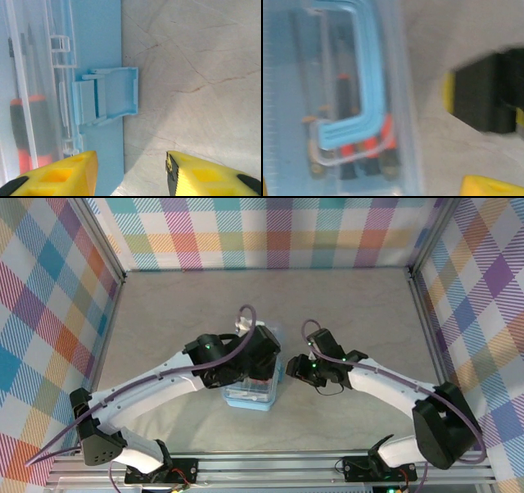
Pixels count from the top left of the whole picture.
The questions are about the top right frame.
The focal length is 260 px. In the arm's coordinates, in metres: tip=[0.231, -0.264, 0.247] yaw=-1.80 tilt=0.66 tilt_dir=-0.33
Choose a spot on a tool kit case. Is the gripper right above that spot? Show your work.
Tool kit case: at (273, 131)
Going straight down, the gripper lands at: (347, 158)
Error right in the image ≈ -0.091 m
Error up in the image ≈ 0.033 m
Image right, in the arm's axes = (cos(yaw), sin(yaw)) = (cos(-1.80), sin(-1.80)) = (-0.227, -0.974)
Image up, in the arm's axes = (-sin(yaw), cos(yaw)) = (0.974, -0.227)
Move = error right × image right + error up × image up = -0.091 × (-0.227, -0.974) + 0.033 × (0.974, -0.227) = (0.053, 0.081) m
Goal = tip + move = (0.231, -0.264) + (0.053, 0.081) = (0.284, -0.183) m
Distance to move = √(0.053² + 0.081²) = 0.097 m
Lined up (within 0.02 m)? 0.097 ≥ 0.02, so no
